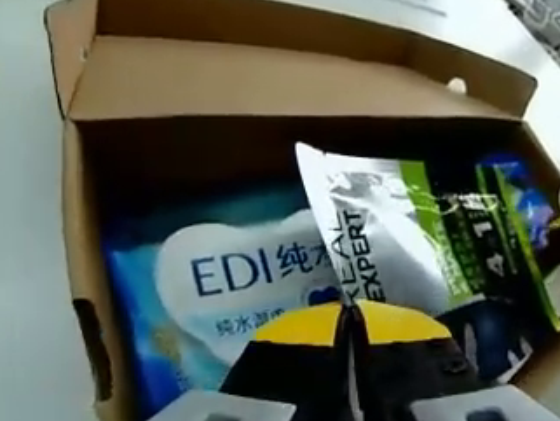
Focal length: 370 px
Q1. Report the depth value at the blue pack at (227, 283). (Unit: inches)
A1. 6.5

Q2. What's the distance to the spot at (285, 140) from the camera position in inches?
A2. 6.3

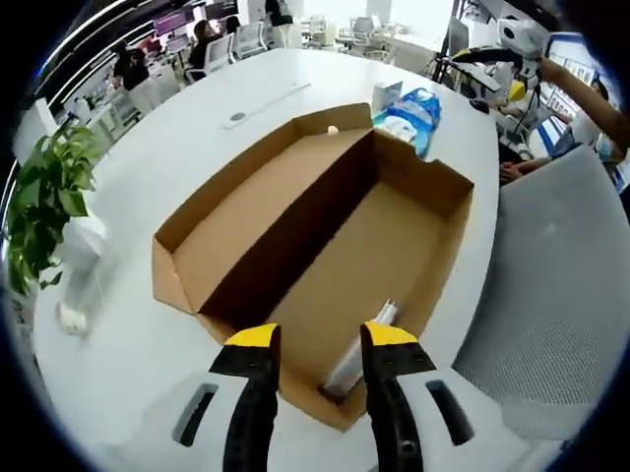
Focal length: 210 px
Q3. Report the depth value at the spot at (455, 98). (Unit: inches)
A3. 20.3

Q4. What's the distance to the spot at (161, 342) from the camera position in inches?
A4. 7.7

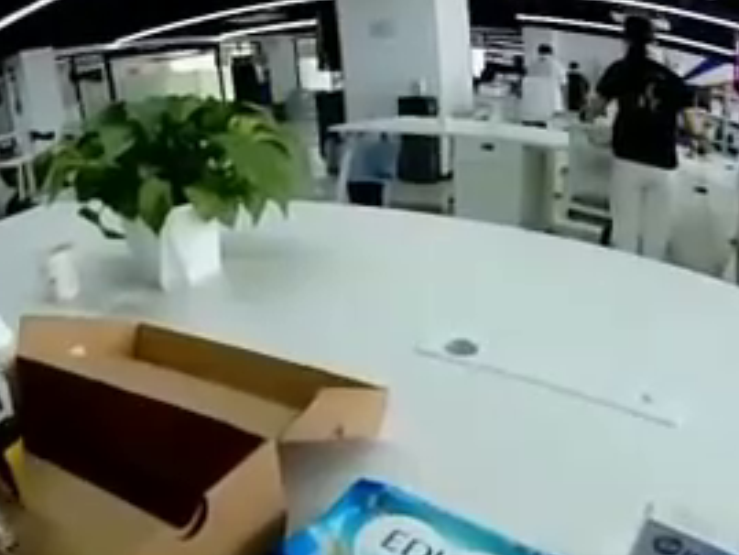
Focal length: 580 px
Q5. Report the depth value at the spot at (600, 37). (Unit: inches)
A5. 228.8

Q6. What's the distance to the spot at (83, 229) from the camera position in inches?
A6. 52.2

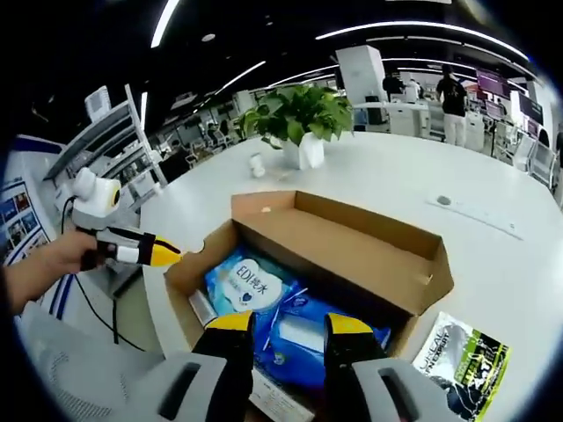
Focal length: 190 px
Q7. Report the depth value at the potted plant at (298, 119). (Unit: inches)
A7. 19.0

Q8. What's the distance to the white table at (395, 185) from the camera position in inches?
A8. 16.3

